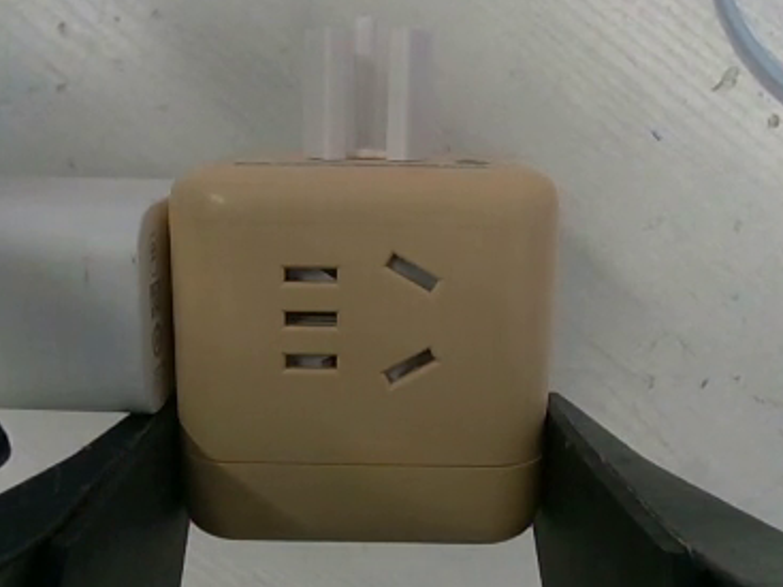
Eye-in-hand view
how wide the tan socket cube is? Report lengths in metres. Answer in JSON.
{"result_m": 0.054}
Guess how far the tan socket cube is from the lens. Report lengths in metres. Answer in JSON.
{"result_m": 0.120}
